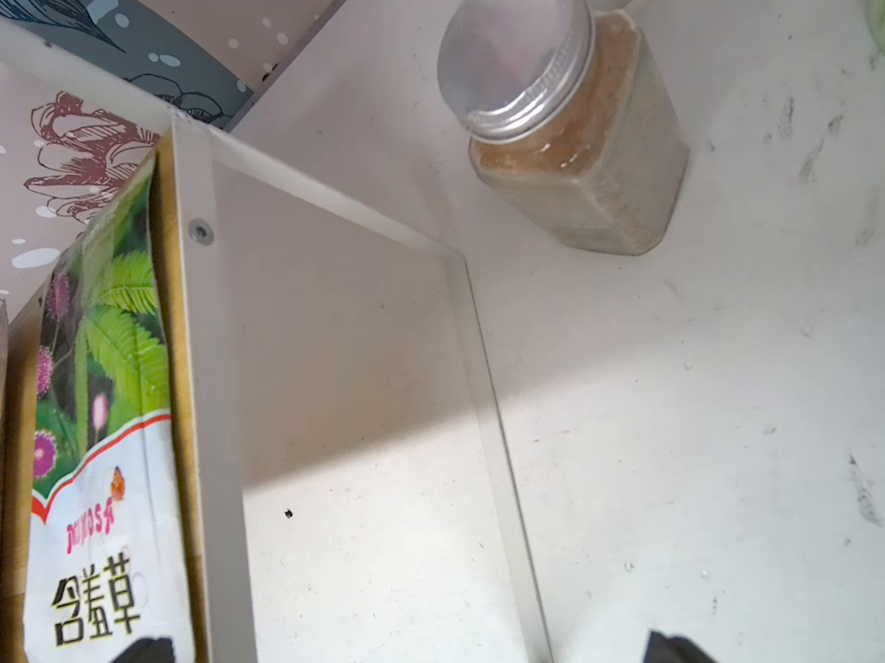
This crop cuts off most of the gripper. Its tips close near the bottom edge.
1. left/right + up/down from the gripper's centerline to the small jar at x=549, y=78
Roughly 36 mm right and 95 mm up.
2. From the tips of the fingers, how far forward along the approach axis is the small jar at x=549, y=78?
About 89 mm, forward only.
